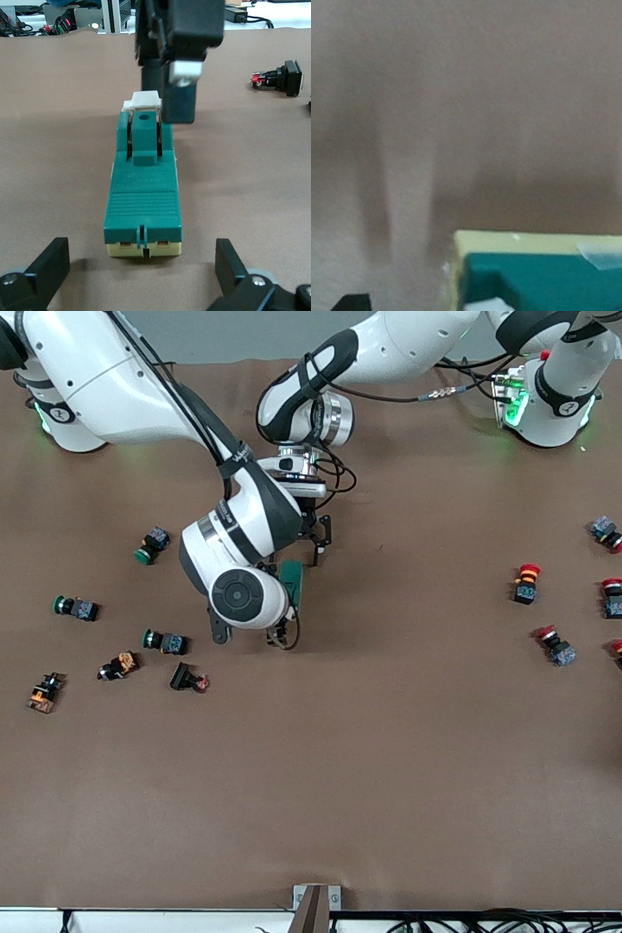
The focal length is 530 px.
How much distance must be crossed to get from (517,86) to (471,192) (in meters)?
0.038

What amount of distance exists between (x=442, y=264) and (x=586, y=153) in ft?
0.202

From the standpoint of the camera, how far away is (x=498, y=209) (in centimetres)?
18.4

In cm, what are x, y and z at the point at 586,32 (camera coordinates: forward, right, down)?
(17.0, 3.9, -4.0)

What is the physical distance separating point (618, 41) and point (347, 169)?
9.6 cm

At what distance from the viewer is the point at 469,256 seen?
16.7cm

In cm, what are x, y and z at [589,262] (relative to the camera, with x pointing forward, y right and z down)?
(17.1, 4.0, 3.4)

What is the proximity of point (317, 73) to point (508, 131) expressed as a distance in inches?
2.37

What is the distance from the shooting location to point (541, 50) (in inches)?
6.66

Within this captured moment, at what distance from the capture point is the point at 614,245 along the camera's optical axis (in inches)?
7.26

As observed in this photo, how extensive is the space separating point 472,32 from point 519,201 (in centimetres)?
6.0

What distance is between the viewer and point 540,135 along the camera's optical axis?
178mm

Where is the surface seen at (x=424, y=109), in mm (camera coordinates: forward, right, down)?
(170, -13, -14)

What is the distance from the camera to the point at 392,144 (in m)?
0.172

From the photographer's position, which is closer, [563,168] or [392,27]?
[392,27]

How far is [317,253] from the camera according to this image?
0.179 m

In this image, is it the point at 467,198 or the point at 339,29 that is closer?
the point at 339,29

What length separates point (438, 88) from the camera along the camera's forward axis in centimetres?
16.8

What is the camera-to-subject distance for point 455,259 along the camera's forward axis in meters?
0.179

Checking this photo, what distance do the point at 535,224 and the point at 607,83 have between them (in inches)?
2.18

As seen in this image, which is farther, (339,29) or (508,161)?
(508,161)
